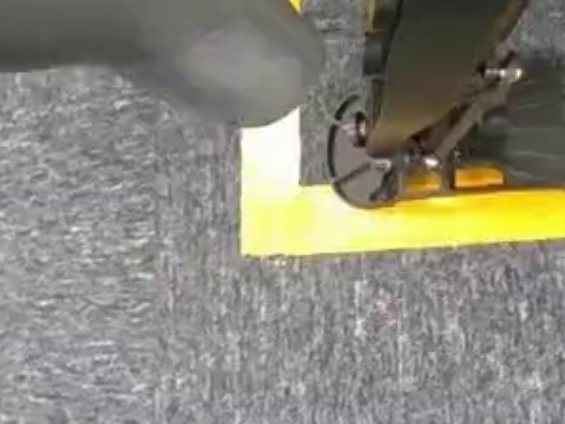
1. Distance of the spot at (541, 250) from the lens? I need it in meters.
0.611 m or so.
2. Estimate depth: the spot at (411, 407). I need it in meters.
Close to 0.640 m.
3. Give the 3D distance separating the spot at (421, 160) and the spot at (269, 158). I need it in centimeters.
The distance is about 16.4 cm.
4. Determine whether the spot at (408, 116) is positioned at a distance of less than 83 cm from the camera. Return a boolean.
true
